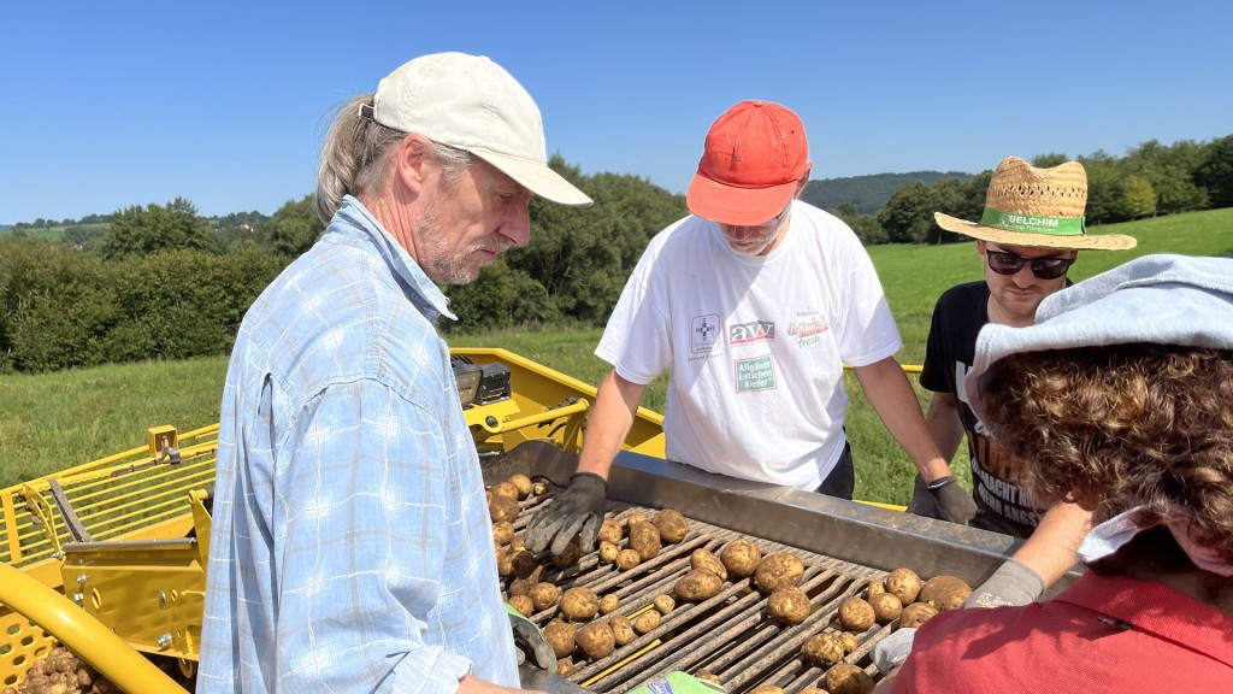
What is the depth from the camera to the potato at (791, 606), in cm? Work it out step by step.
Edge pixels: (766, 606), (811, 606)
True size parallel to the image plane ≈ 11.6 cm
Size in pixels = 811 - 766 = 45 px
Focal length ≈ 840 px
Distance = focal length * true size / size in pixels = 840 * 11.6 / 45 = 216.5 cm
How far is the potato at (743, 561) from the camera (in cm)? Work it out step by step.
Edge pixels: (719, 557), (761, 557)
True size parallel to the image plane ≈ 12.3 cm
Size in pixels = 761 - 719 = 42 px
Distance = focal length * true size / size in pixels = 840 * 12.3 / 42 = 246.0 cm
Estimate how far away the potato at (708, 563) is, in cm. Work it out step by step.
Edge pixels: (689, 557), (727, 571)
True size parallel to the image plane ≈ 11.6 cm
Size in pixels = sqrt((727 - 689)^2 + (571 - 557)^2) = 40 px
Distance = focal length * true size / size in pixels = 840 * 11.6 / 40 = 243.6 cm
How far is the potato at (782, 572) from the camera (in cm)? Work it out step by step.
Edge pixels: (754, 572), (804, 572)
True size parallel to the image plane ≈ 13.9 cm
Size in pixels = 804 - 754 = 50 px
Distance = focal length * true size / size in pixels = 840 * 13.9 / 50 = 233.5 cm
